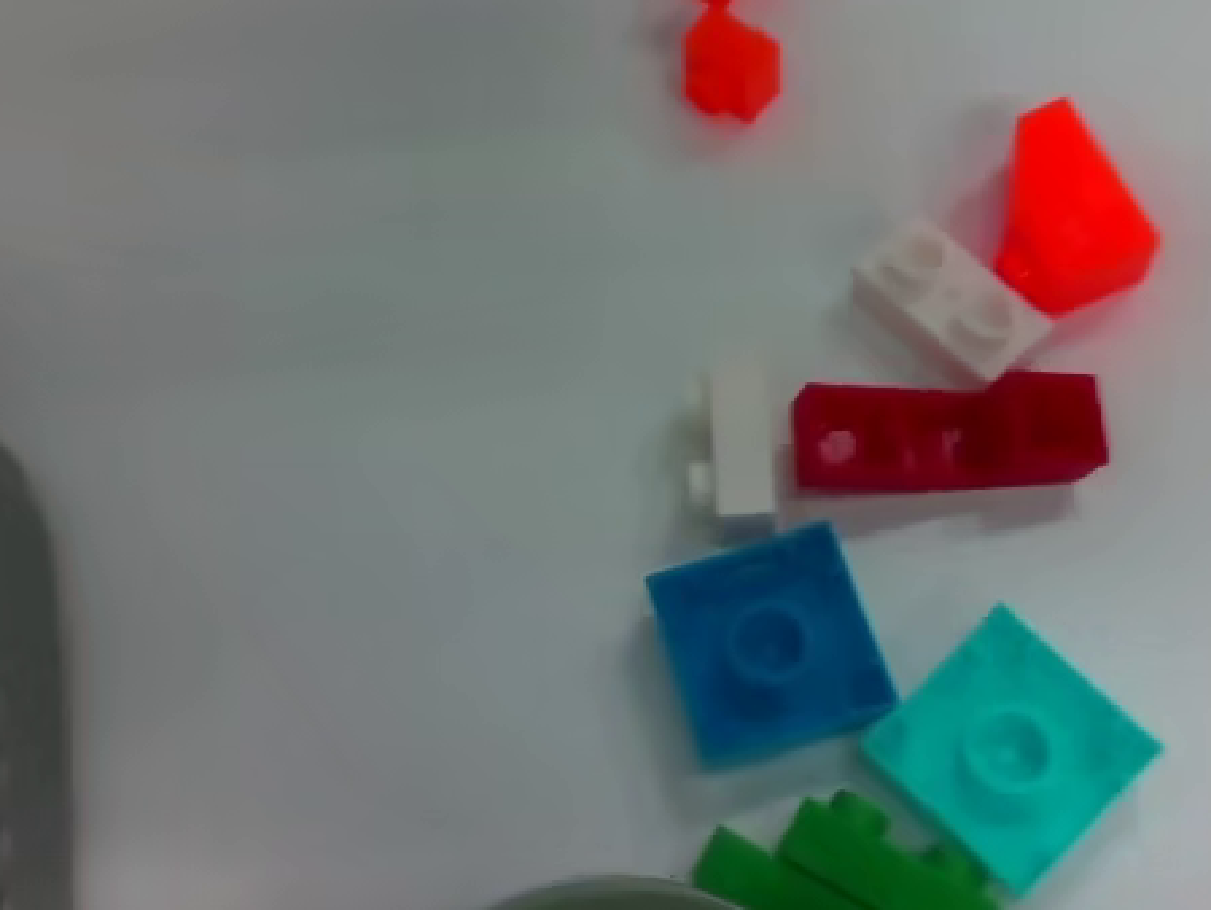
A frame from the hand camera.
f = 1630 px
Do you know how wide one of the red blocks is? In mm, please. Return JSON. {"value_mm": 24}
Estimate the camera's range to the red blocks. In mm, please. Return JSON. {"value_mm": 280}
